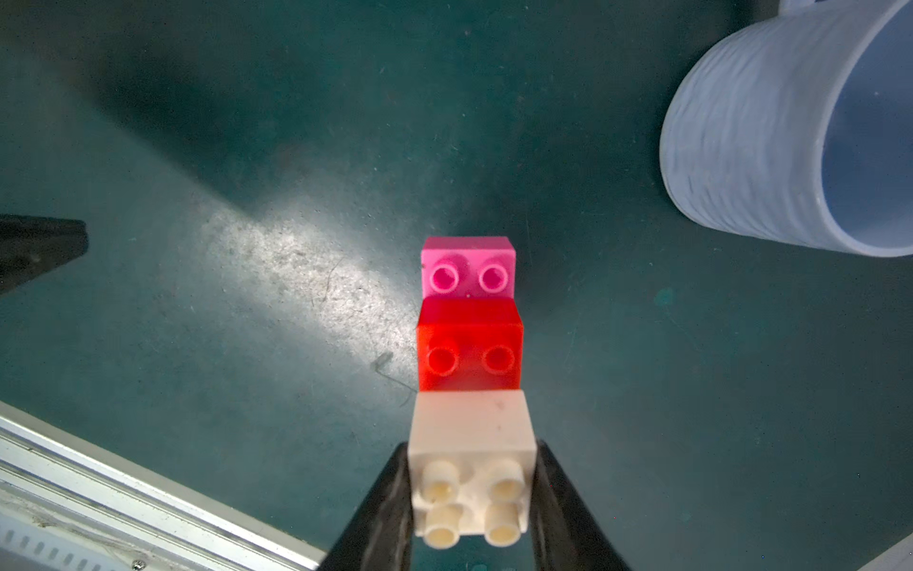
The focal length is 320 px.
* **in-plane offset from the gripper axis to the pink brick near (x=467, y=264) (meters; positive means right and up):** [+0.001, +0.043]
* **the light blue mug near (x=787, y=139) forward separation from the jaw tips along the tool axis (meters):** 0.065
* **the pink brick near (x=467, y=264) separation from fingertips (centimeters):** 5.8
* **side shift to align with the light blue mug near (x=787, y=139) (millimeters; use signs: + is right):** +118
